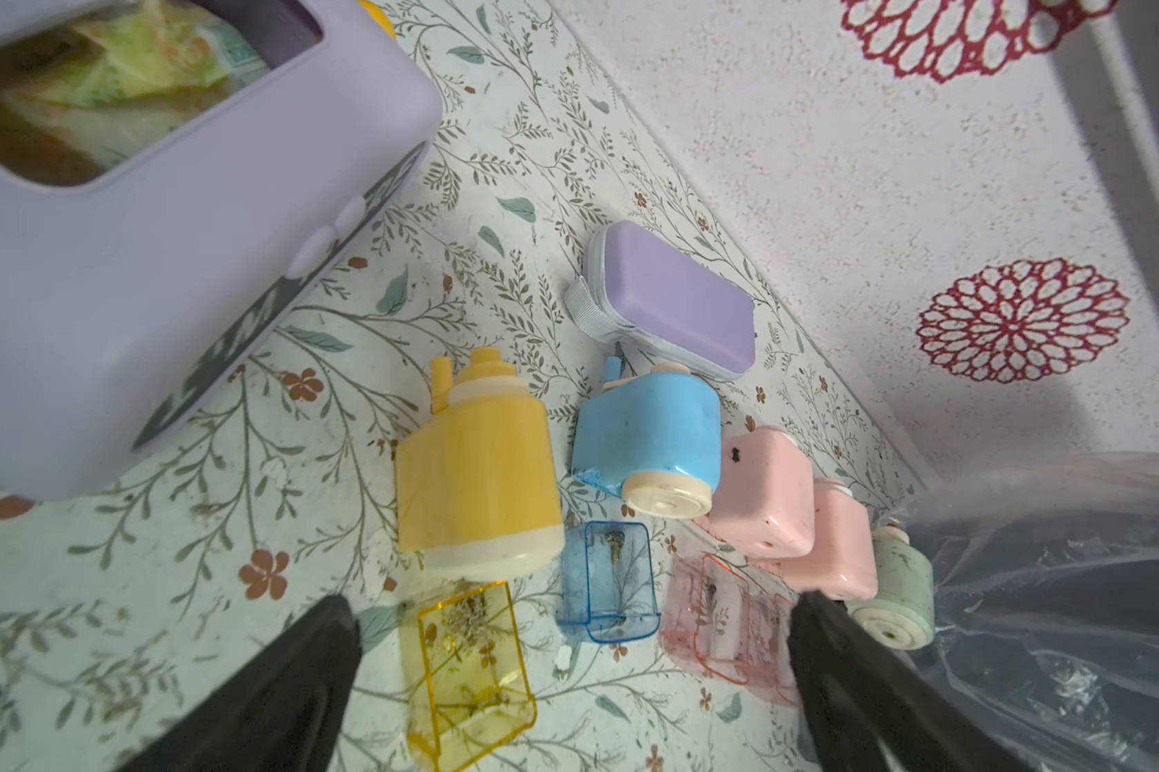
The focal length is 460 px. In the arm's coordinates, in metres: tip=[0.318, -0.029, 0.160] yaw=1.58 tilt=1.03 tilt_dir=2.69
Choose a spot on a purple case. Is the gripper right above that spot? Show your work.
Purple case: at (647, 297)
Spot straight below the gripper: (384, 589)
Error right in the image ≈ 0.126 m
Error up in the image ≈ 0.161 m
Image right, in the arm's axes = (cos(yaw), sin(yaw)) = (cos(1.58), sin(1.58)) = (-0.009, 1.000)
Image up, in the arm's axes = (-sin(yaw), cos(yaw)) = (-1.000, -0.009)
Move = error right · image right + error up · image up = 0.126 · (-0.009, 1.000) + 0.161 · (-1.000, -0.009) = (-0.162, 0.125) m
Goal = tip + move = (0.318, -0.029) + (-0.162, 0.125) = (0.156, 0.096) m
Length of the move = √((-0.162)² + 0.125²) = 0.205 m
Lined up (within 0.02 m)? 0.205 ≥ 0.02, so no
